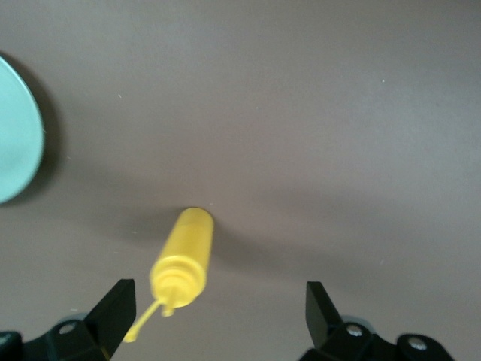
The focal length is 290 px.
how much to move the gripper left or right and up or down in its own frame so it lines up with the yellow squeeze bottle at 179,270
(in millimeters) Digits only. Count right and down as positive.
(-42, 26)
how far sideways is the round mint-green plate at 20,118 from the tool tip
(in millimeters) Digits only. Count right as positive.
-253
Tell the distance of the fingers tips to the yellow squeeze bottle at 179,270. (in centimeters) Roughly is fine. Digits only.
10
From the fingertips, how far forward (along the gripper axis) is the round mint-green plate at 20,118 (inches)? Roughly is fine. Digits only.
8
